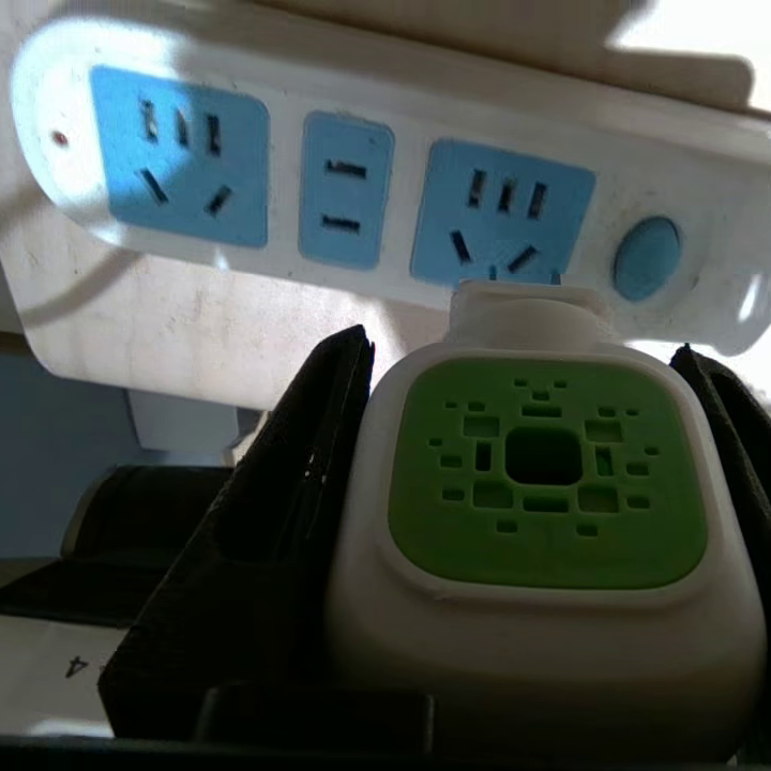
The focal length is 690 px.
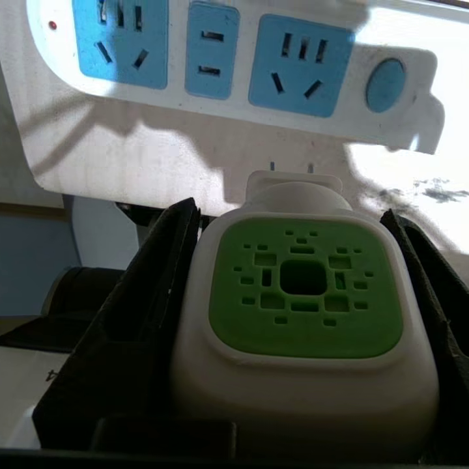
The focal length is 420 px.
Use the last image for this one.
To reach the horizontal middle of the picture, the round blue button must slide left.
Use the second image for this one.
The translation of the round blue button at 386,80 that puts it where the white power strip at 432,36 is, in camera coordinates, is 1.7 cm to the right, 1.5 cm up and 1.1 cm back.
